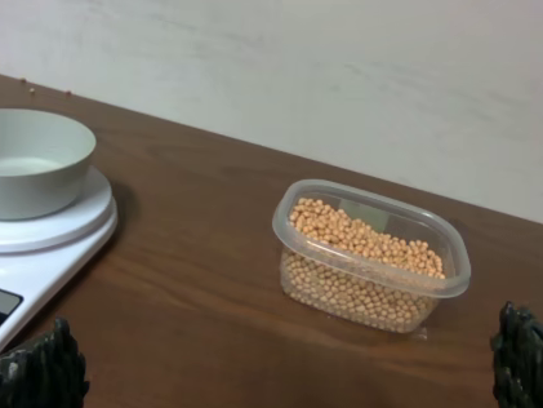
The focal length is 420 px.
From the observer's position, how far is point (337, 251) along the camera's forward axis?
0.300 meters

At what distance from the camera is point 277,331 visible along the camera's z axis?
32.2 centimetres

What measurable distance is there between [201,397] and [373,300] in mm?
147

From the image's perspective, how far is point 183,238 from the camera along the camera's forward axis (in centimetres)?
39.7

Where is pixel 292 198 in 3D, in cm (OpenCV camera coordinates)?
(1.8, -0.5, 35.5)

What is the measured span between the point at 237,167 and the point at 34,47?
1.200ft

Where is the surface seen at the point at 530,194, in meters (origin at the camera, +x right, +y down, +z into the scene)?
(0.369, -0.014, 0.586)

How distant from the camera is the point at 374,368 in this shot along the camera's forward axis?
310 mm

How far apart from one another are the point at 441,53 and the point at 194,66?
1.084ft

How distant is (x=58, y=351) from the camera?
3.52 inches

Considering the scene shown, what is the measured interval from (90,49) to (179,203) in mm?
318

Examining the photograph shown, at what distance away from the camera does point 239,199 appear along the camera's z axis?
47.9 centimetres

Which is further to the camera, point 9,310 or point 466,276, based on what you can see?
point 466,276

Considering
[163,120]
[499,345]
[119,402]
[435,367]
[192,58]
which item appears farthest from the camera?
[163,120]

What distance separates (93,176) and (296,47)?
12.45 inches

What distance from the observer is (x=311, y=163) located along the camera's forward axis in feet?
1.992

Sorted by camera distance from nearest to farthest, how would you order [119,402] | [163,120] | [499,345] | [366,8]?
[499,345]
[119,402]
[366,8]
[163,120]

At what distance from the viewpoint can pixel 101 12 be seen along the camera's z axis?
0.582 metres

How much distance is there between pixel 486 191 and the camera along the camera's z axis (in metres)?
0.597

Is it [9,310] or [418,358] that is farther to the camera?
[418,358]

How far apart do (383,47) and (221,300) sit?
0.387 m

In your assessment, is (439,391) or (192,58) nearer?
(439,391)

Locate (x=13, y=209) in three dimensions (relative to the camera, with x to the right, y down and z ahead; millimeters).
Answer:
(-183, 4, 298)
